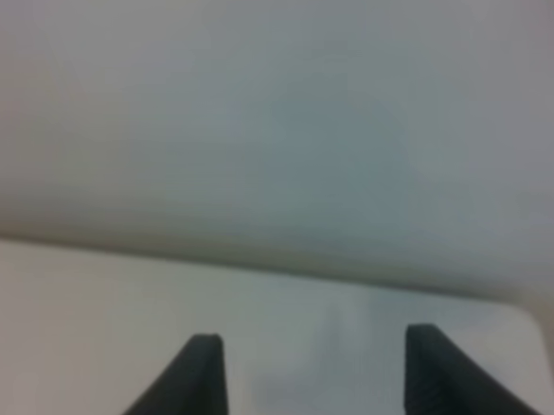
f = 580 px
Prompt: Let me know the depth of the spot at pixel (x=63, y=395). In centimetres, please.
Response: 44.4 centimetres.

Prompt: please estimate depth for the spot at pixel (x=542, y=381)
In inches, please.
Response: 20.4 inches.

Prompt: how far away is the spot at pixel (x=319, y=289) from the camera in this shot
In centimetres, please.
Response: 53.6 centimetres.

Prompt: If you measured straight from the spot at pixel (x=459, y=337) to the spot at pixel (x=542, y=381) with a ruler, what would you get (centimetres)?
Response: 8.0 centimetres.

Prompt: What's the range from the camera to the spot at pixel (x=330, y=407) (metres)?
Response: 0.472 metres.

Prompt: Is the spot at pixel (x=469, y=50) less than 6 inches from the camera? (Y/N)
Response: N.

